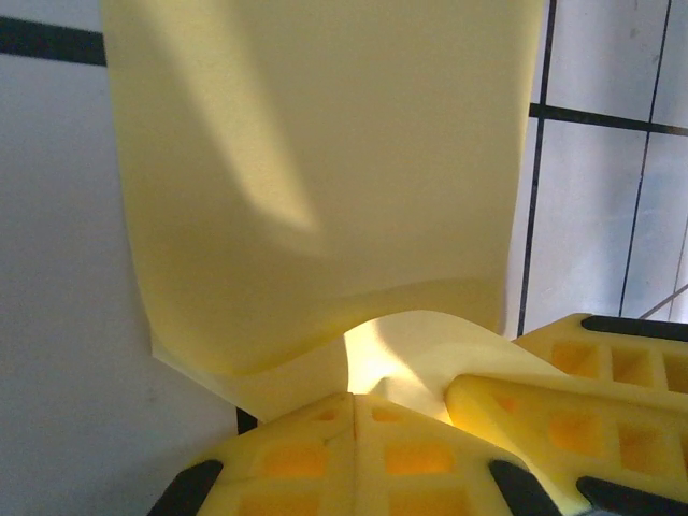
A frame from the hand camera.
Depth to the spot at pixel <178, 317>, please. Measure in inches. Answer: About 2.6in.
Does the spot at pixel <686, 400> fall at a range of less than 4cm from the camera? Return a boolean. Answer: False
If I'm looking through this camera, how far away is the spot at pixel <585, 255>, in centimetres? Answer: About 16.6cm.
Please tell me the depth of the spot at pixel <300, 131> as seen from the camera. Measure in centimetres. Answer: About 7.4cm.
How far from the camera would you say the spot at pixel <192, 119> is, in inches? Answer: About 2.4in.
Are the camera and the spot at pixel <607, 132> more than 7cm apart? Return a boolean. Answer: True
